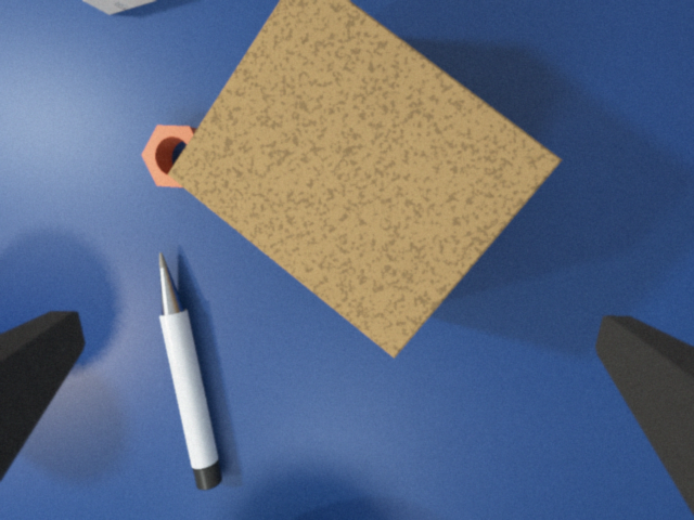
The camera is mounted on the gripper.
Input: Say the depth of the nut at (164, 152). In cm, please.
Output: That's 28.1 cm.
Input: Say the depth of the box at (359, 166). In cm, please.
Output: That's 18.9 cm.
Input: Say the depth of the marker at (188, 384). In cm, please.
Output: That's 28.9 cm.
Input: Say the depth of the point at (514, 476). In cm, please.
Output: That's 27.4 cm.
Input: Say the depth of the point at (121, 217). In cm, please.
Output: That's 30.0 cm.
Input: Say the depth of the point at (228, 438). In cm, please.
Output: That's 30.5 cm.
